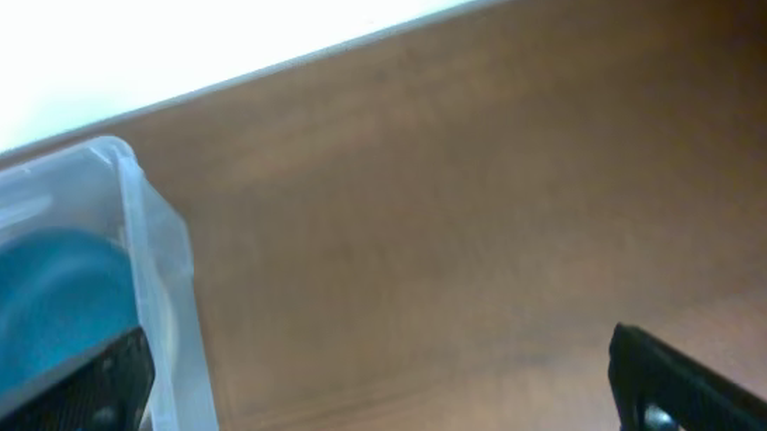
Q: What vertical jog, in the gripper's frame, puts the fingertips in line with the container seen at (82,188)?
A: Down: 10.1cm
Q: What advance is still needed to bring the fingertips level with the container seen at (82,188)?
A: Roughly 29.6cm
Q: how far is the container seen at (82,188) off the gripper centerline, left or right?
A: Left: 26.1cm
